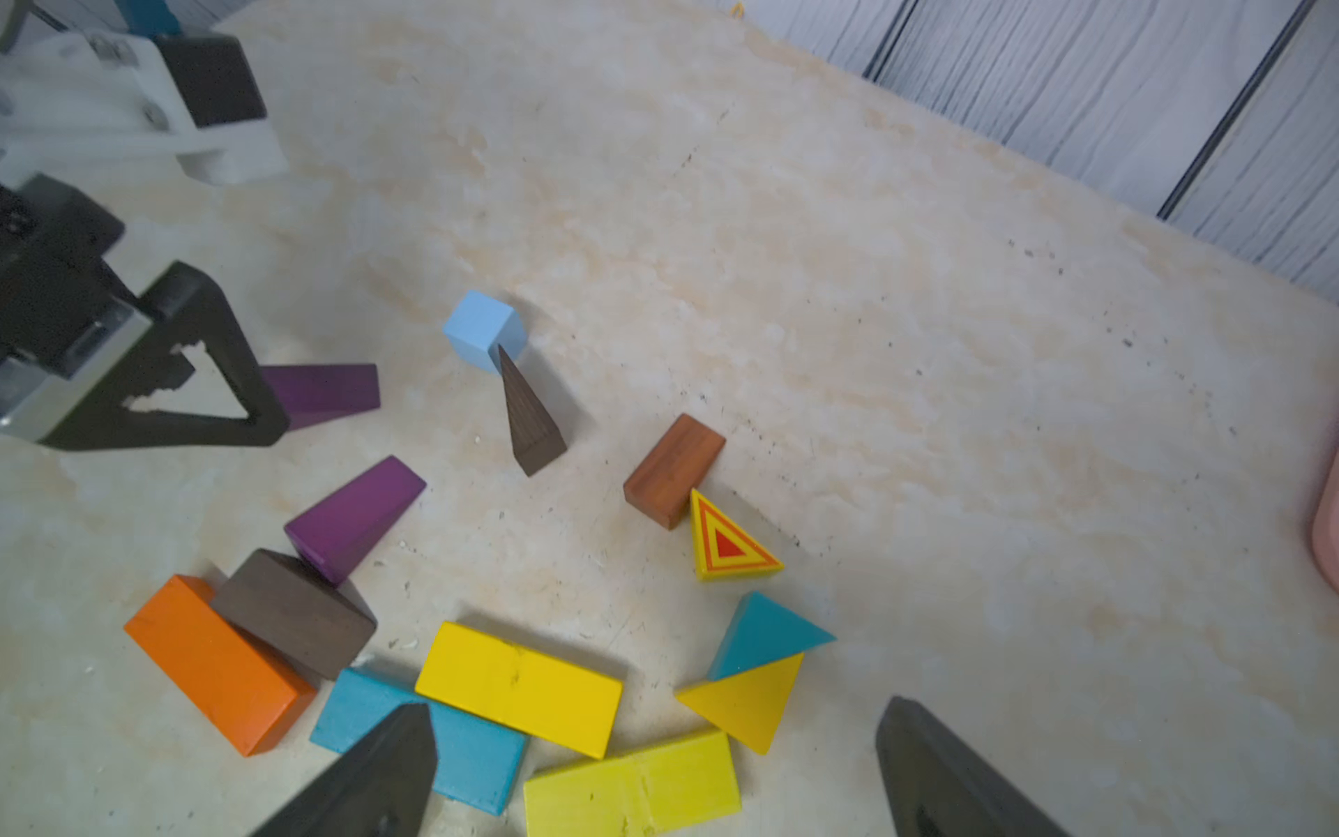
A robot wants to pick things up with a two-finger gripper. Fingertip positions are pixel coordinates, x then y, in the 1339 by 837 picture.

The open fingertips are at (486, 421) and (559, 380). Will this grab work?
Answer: Yes

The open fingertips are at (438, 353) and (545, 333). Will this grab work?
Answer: Yes

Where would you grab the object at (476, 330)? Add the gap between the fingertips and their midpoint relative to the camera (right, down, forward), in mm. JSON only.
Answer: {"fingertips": [[491, 398], [539, 368]], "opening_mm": 31, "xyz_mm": [-83, -33, 269]}

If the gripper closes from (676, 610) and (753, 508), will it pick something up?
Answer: Yes

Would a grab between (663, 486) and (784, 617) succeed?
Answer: No

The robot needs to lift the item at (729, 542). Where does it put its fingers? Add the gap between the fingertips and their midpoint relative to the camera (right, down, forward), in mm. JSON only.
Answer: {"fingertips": [[687, 599], [745, 518]], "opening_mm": 48, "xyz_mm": [28, 53, 235]}

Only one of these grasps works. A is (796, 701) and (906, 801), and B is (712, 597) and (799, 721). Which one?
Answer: B

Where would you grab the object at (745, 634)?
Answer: [[702, 624], [802, 713]]

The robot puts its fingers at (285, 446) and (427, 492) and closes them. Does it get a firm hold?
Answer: No

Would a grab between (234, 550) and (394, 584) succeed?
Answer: Yes

